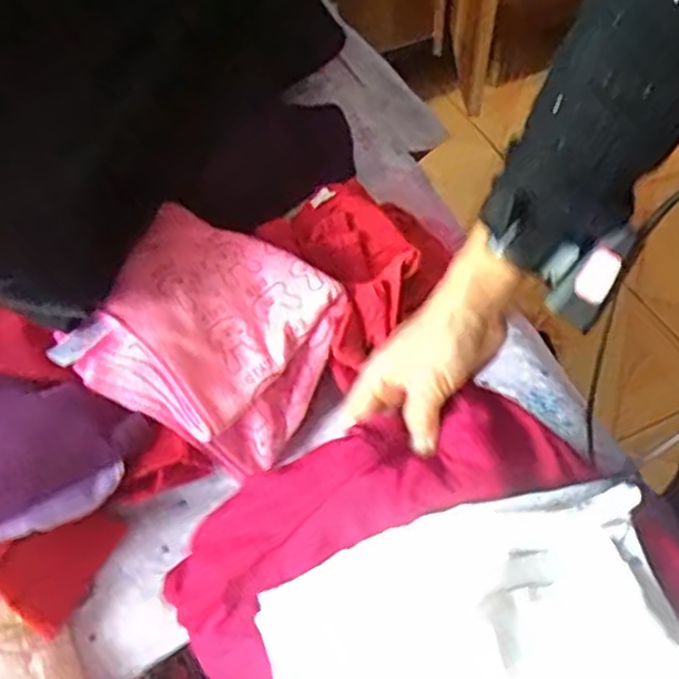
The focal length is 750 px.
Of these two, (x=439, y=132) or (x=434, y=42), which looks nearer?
(x=439, y=132)

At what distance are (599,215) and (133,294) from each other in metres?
0.338

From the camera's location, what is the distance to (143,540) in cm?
58.2

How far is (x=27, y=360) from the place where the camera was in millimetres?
561

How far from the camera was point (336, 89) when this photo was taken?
3.138 ft

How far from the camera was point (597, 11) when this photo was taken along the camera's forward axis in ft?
1.334

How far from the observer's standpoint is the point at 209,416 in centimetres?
55.3

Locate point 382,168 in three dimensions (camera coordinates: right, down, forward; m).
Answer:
(0.048, -0.192, 0.848)

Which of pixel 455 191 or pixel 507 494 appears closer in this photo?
pixel 507 494

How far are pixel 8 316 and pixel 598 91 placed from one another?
0.436 metres

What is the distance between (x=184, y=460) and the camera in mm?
569

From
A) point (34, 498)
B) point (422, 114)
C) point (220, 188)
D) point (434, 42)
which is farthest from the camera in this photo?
point (434, 42)

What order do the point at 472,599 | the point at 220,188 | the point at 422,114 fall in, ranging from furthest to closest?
1. the point at 422,114
2. the point at 220,188
3. the point at 472,599

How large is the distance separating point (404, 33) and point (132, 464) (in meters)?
1.411

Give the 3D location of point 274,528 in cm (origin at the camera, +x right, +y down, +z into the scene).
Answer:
(-4.2, 12.3, 48.7)

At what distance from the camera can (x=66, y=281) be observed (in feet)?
2.433

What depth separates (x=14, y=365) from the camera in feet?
1.842

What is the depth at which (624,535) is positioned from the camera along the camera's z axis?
500 millimetres

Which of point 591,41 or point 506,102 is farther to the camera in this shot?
point 506,102

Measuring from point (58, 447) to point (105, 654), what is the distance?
0.487 feet

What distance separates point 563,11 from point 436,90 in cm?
35.8

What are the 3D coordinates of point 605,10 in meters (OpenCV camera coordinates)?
(0.141, -0.175, 0.402)

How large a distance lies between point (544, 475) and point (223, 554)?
0.715ft
